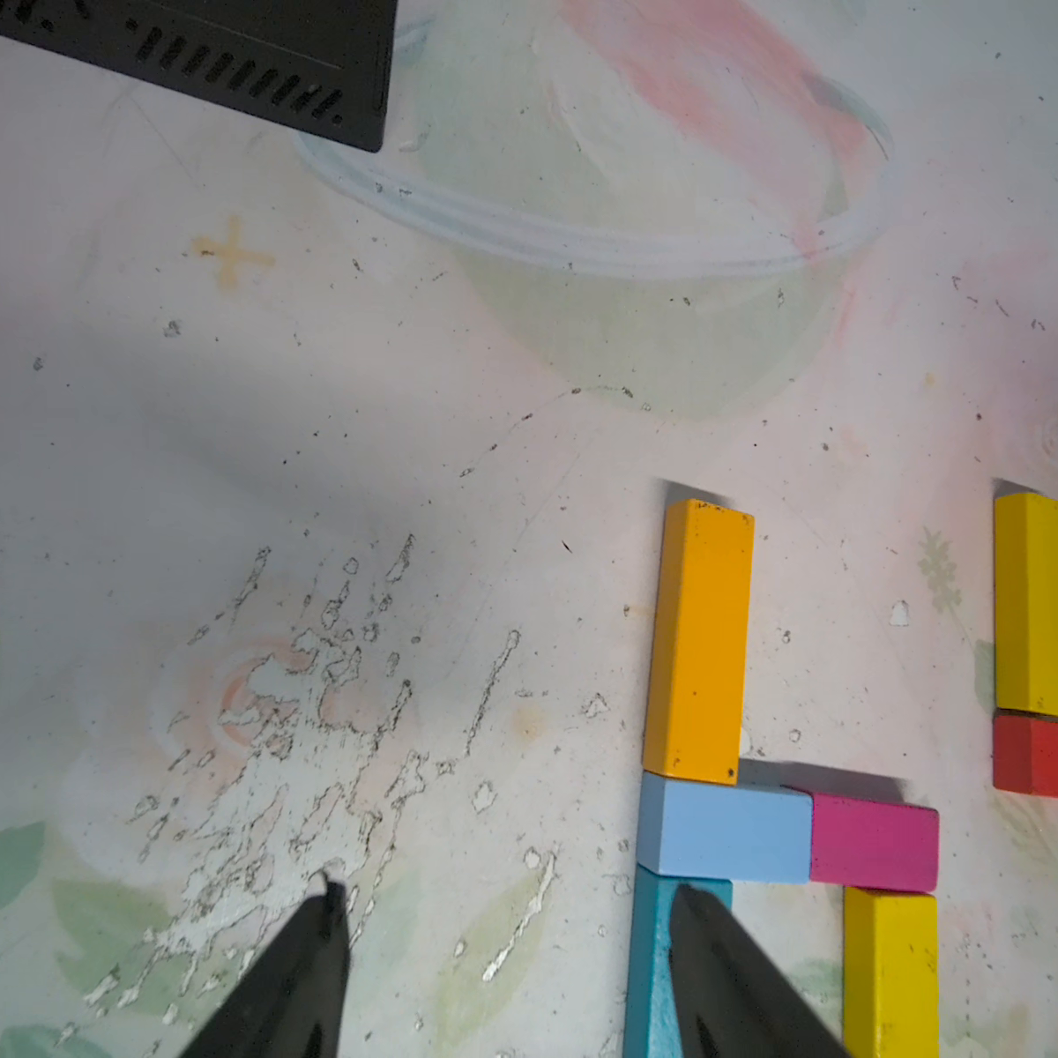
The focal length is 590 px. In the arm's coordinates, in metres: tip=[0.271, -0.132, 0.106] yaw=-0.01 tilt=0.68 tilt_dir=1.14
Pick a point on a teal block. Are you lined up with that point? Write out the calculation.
Teal block: pixel (650, 989)
Spot straight below the gripper: (415, 769)
Error right in the image ~ 0.074 m
Error up in the image ~ -0.065 m
Image right, in the arm's axes = (cos(yaw), sin(yaw)) = (cos(-0.01), sin(-0.01)) = (1.000, -0.010)
Image up, in the arm's axes = (-sin(yaw), cos(yaw)) = (0.010, 1.000)
Move = error right * image right + error up * image up = 0.074 * (1.000, -0.010) + (-0.065) * (0.010, 1.000) = (0.073, -0.066) m
Goal = tip + move = (0.271, -0.132) + (0.073, -0.066) = (0.344, -0.198) m
Distance to move = sqrt(0.073**2 + (-0.066)**2) = 0.098 m
Lined up (within 0.02 m)? 0.098 >= 0.02, so no
